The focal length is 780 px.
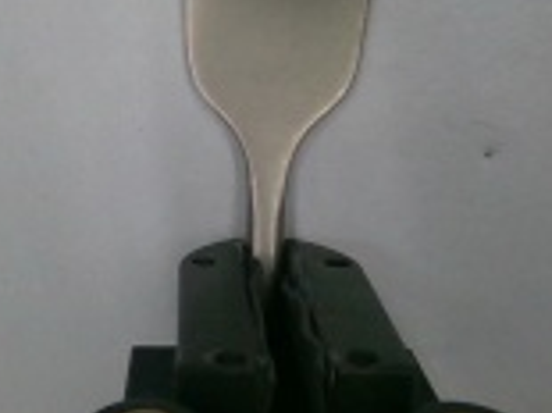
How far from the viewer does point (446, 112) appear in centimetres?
10.7

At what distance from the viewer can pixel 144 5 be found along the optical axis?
0.099m

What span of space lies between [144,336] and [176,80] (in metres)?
0.035

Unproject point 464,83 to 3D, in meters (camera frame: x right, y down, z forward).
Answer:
(0.024, -0.016, 0.107)

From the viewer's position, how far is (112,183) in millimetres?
102

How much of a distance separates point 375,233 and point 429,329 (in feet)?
0.052

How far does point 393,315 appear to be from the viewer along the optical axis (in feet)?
0.359

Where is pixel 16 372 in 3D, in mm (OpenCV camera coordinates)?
(-36, 23, 103)

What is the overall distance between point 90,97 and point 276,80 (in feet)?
0.093

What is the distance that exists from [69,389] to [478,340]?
0.058 metres

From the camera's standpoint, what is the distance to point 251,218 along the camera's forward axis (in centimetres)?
9.2

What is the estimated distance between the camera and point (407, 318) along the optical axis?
0.361 feet

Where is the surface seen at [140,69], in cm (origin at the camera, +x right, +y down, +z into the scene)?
(-1.8, -1.8, 10.0)

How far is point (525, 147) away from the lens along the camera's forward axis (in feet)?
0.357

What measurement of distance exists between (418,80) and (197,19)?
0.034 metres

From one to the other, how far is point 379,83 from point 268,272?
31mm

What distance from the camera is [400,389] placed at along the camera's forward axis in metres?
0.071

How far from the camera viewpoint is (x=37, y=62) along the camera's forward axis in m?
0.099
